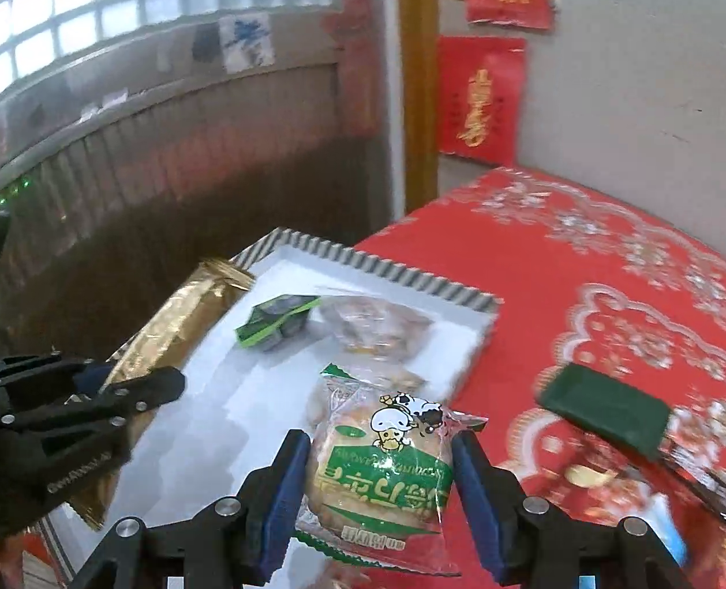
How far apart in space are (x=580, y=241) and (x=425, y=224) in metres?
0.195

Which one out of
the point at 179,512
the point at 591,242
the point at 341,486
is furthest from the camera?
the point at 591,242

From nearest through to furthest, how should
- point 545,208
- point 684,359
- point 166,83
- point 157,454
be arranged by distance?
point 157,454, point 684,359, point 166,83, point 545,208

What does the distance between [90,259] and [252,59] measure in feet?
1.069

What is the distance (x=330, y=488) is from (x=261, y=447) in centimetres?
12.7

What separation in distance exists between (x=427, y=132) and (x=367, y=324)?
0.581 m

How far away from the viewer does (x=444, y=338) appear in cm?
25.7

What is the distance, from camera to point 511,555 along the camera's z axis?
54 millimetres

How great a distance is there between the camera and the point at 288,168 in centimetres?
52.9

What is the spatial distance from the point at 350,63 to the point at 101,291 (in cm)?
51.1

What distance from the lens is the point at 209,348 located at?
27.0cm

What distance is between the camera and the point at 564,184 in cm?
52.9

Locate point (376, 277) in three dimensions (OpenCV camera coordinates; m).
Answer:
(0.011, -0.014, 0.295)

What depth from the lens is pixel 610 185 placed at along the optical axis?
49.9 centimetres

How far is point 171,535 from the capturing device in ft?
0.197

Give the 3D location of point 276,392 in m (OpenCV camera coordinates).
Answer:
(-0.060, 0.066, 0.233)

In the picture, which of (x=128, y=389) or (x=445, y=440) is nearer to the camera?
(x=445, y=440)

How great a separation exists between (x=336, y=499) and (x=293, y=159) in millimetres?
525

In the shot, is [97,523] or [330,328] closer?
[97,523]

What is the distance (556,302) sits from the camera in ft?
0.954

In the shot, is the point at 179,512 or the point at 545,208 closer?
the point at 179,512

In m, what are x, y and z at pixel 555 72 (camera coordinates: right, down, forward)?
(0.321, -0.405, 0.464)

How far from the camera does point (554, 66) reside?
0.458 meters
